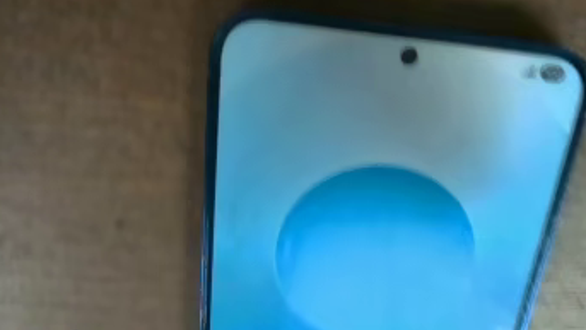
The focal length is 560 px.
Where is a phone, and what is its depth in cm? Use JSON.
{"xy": [393, 130], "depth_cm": 11.3}
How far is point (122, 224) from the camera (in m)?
0.127
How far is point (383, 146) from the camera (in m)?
0.114
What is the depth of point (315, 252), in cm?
12.3
